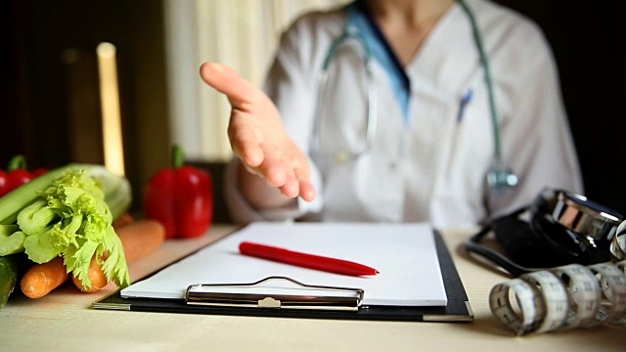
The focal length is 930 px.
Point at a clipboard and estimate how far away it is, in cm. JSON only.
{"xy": [315, 306], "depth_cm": 61.3}
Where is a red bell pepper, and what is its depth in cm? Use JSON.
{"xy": [180, 198], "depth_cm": 91.2}
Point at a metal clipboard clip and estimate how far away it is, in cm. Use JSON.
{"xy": [273, 299], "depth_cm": 61.6}
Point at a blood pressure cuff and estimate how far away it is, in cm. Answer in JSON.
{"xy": [550, 234], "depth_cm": 73.1}
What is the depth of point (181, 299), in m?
0.633
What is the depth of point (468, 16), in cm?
109.5
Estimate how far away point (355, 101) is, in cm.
108.3
